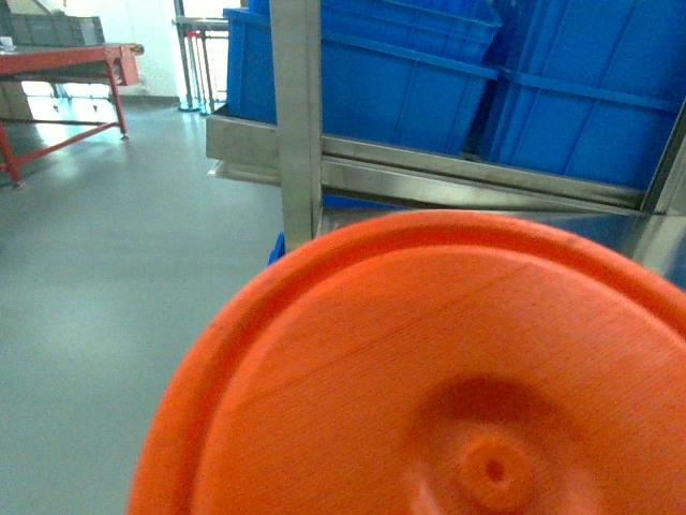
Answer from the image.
Question: So how far away from us is the spot at pixel <501, 500> in this picture? (in cm)
Answer: 7.3 centimeters

Question: Distance from the spot at pixel <505, 63> to the spot at pixel <349, 297>? (in cm)
Answer: 81.1 centimeters

Question: depth from camera for the spot at pixel <349, 297>
(in cm)
Answer: 8.7 centimeters

Question: From where this photo was taken, how far away is the spot at pixel <301, 200>? (in cm)
Answer: 70.8 centimeters

